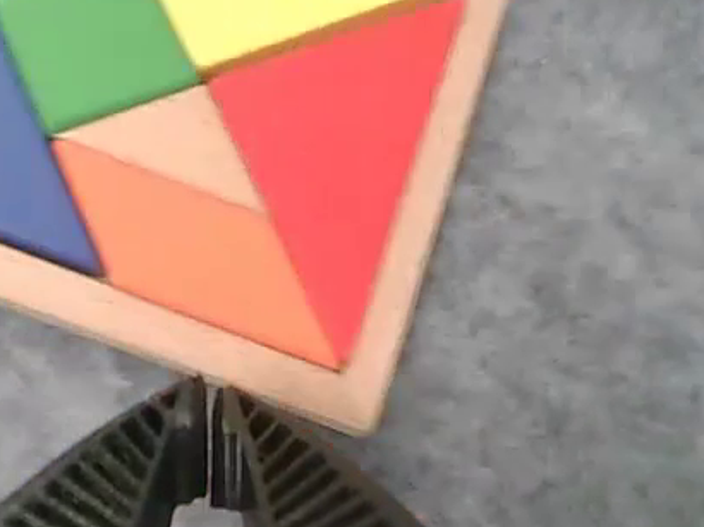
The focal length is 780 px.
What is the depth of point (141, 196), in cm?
16.3
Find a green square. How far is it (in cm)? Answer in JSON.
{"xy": [97, 50], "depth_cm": 17.5}
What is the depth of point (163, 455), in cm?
11.0
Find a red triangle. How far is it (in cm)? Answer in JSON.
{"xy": [325, 119], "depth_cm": 17.5}
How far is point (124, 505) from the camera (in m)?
0.099
